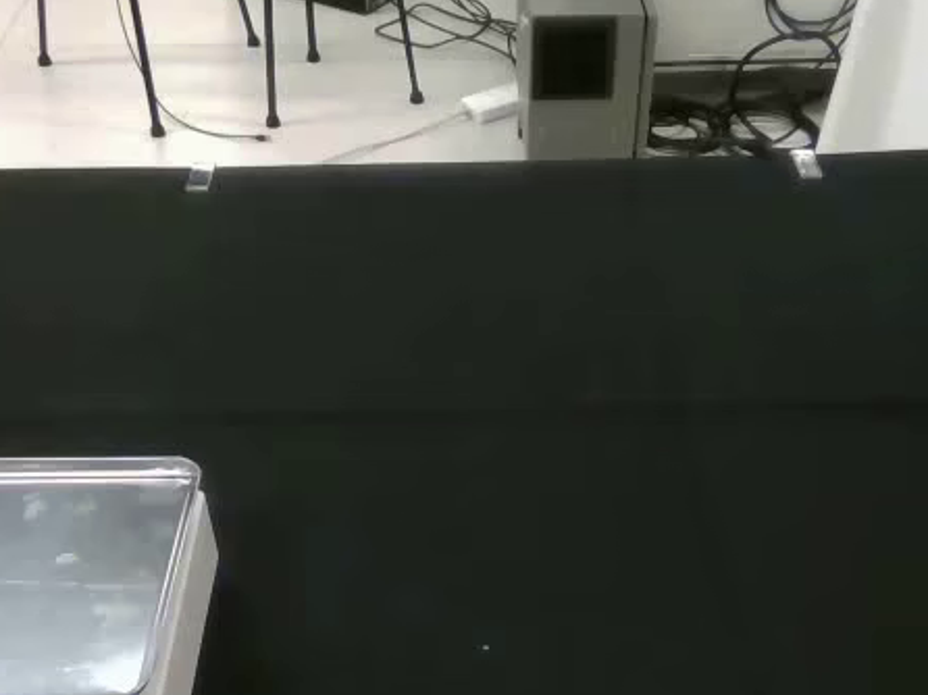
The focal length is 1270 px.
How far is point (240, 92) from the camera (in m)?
2.68
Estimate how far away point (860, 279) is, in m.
0.93
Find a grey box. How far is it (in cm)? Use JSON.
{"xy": [581, 55], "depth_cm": 215.6}
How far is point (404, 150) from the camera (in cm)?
250.1
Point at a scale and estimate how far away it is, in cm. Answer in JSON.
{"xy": [1, 689], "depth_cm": 53.9}
